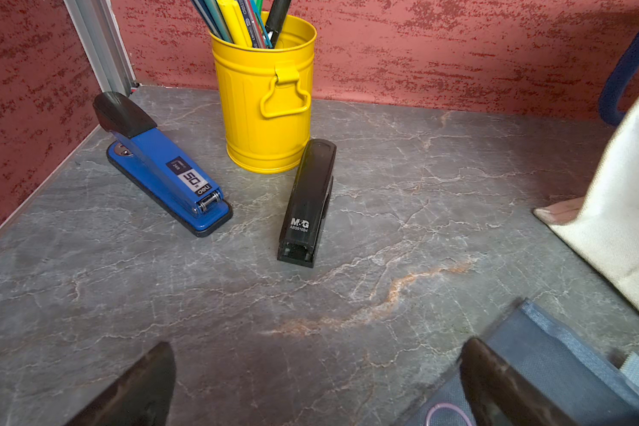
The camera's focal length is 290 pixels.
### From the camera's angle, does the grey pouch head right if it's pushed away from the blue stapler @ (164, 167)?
yes

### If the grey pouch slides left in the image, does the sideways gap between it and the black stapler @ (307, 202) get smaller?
yes

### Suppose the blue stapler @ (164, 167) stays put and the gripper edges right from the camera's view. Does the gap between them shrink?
no

